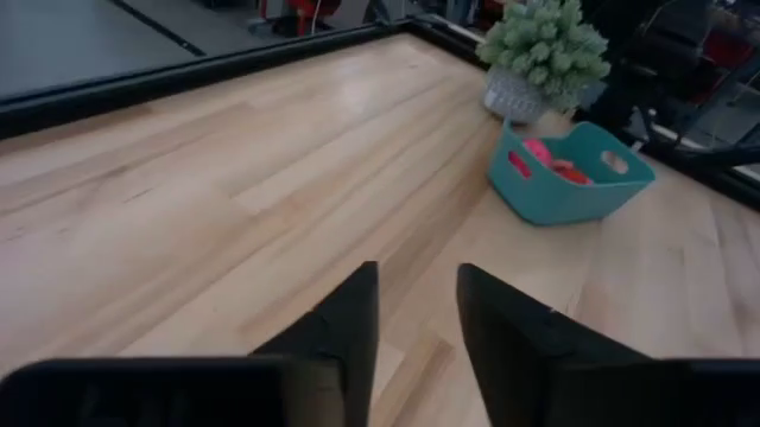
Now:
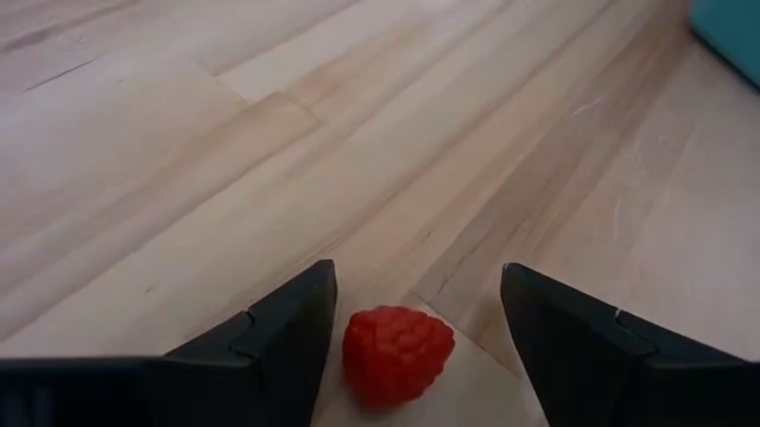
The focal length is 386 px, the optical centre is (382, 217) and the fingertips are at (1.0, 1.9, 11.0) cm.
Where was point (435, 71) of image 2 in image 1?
[351, 202]
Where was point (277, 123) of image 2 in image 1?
[269, 226]
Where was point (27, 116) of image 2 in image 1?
[129, 220]
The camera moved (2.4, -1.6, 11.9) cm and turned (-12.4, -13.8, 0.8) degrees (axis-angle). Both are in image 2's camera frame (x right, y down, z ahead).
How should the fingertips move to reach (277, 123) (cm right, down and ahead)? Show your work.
In image 1: (269, 226)
Lens distortion: small
With the camera's turn undone = (269, 226) rotated by (12.4, 13.8, -0.8) degrees = (364, 143)
Shift in x = 364 - 277 = 87 px
Pixels from centre = 364 - 382 = -18 px
Depth = (focal length × move right - pixels from centre × move ahead) / shift = (386 × 2.4 - (-18) × 11.9) / 87 = (926.4 - (-214.2)) / 87 = 1140.6 / 87 = 13.1 cm
Right of the camera = (x - centre x) × depth / focal length = (277 - 382) × 13.1 / 386 = -3.6 cm
Down from the camera = (y - centre y) × depth / focal length = (123 - 217) × 13.1 / 386 = -3.2 cm
Offset = (right, down, depth) - fingertips = (-3.6, -3.2, 13.1) - (1.0, 1.9, 11.0) = (-4.6, -5.1, 2.1) cm
Would closing now pinch that exact spot? no
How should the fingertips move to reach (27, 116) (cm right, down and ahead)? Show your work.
In image 1: (129, 220)
Lens distortion: small
With the camera's turn undone = (129, 220) rotated by (12.4, 13.8, -0.8) degrees = (242, 142)
Shift in x = 242 - 27 = 215 px
Pixels from centre = 242 - 382 = -140 px
Depth = (focal length × move right - pixels from centre × move ahead) / shift = (386 × 2.4 - (-140) × 11.9) / 215 = (926.4 - (-1666)) / 215 = 2592.4 / 215 = 12.1 cm
Right of the camera ≈ -11.3 cm
Down from the camera ≈ -3.2 cm
Offset = (right, down, depth) - fingertips = (-11.3, -3.2, 12.1) - (1.0, 1.9, 11.0) = (-12.3, -5.1, 1.1) cm
Would closing now pinch that exact spot? no
